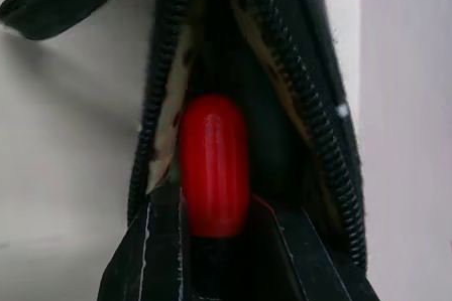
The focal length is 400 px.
- How much is the width of the red marker, in centimetres?
- 1.5 cm
- I'd like the real length of the red marker, please. Measure in centimetres.
- 3.2 cm
- Give me the depth of the red marker. Measure in centimetres.
- 8.6 cm
